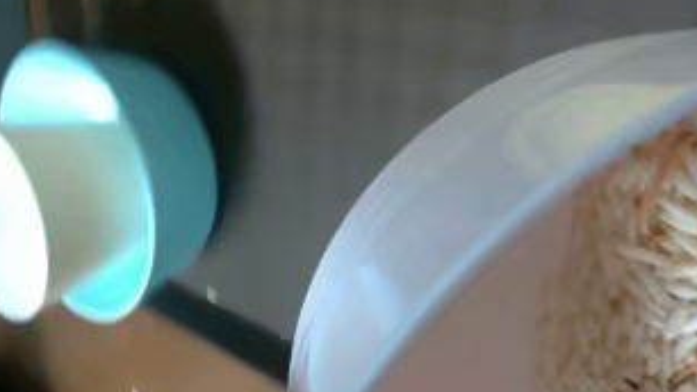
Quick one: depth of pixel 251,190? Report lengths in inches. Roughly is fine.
12
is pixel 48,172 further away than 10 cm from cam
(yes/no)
Yes.
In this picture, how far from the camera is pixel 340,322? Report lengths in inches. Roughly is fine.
3
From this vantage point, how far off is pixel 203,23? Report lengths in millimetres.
301
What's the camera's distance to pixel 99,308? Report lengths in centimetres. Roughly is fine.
31
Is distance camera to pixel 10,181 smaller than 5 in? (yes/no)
No.
